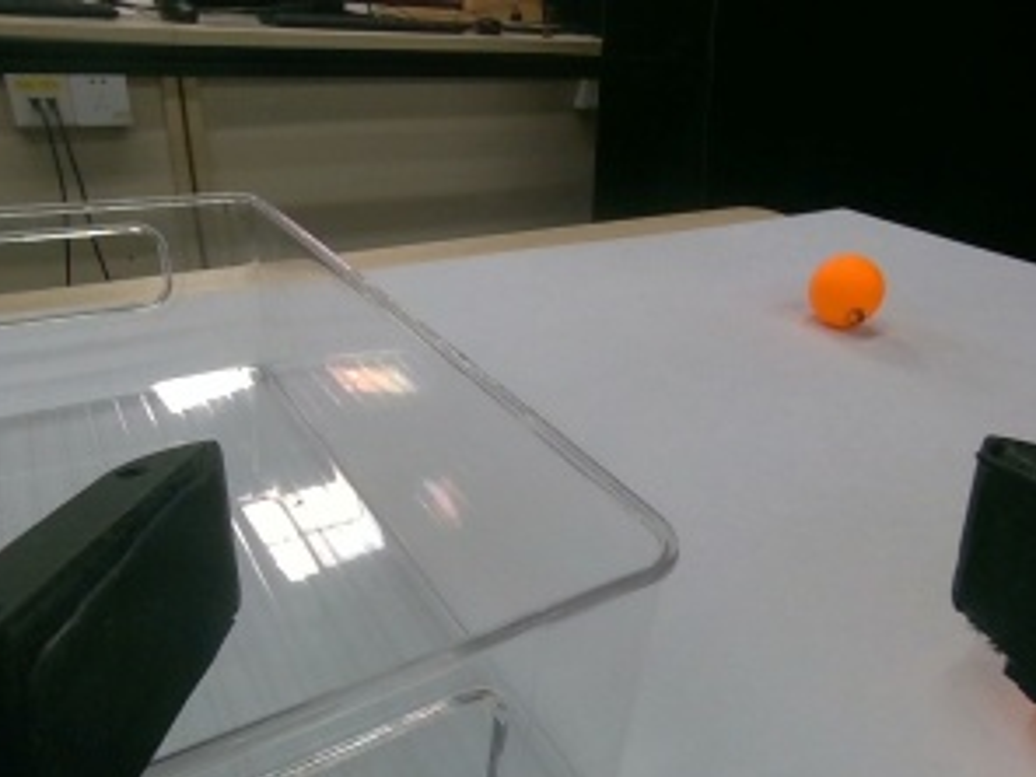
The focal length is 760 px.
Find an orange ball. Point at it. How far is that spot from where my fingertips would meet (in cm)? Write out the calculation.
Where the fingertips would meet: pixel (583, 470), depth ~ 11.4 cm
Orange ball: pixel (848, 288), depth ~ 41.5 cm
Forward = object depth - fingertip depth = 41.5 - 11.4 = 30.1 cm
Right of the fingertips ~ 17.1 cm
Down from the fingertips ~ -8.0 cm
Distance = sqrt(forward**2 + right**2 + down**2) = sqrt(30.1**2 + 17.1**2 + (-8.0)**2) = 35.5 cm
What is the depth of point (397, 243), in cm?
170.3
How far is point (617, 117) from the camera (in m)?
1.455
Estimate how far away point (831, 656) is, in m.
0.211
